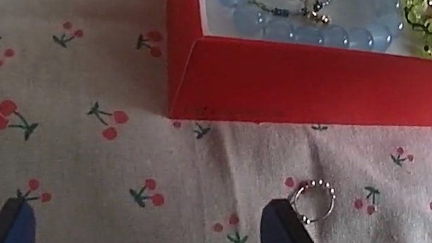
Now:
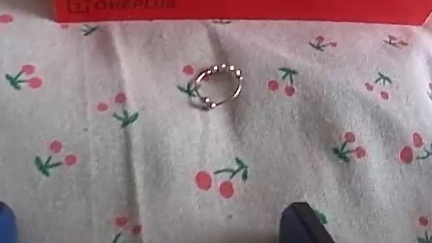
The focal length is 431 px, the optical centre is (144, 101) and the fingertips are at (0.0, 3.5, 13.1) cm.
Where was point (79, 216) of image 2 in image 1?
out of view
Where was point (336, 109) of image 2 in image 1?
[403, 229]
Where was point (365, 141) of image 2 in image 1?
out of view
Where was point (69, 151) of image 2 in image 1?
out of view
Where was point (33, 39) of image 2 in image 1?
[150, 146]
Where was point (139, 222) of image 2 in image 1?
out of view
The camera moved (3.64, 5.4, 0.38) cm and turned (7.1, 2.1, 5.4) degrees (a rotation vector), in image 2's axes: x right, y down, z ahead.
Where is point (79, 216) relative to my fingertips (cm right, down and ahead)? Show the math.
Same point in image 1: out of view, so can't triangulate
Depth ≈ 11.2 cm
Right of the camera = (x - centre x) · depth / focal length = (79 - 144) · 11.2 / 431 = -1.7 cm
Down from the camera = (y - centre y) · depth / focal length = (216 - 101) · 11.2 / 431 = 3.0 cm
From the fingertips = (right, down, depth) - fingertips = (-1.7, 3.0, 11.2) - (0.0, 3.5, 13.1) = (-1.7, -0.5, -1.9) cm
Between the fingers? yes
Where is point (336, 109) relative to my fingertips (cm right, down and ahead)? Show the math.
Same point in image 1: (403, 229)
Lens distortion: too large to triangulate
Depth ≈ 13.6 cm
Right of the camera ≈ 6.5 cm
Down from the camera ≈ 0.3 cm
From the fingertips = (right, down, depth) - fingertips = (6.5, 0.3, 13.6) - (0.0, 3.5, 13.1) = (6.5, -3.2, 0.5) cm
Between the fingers? no
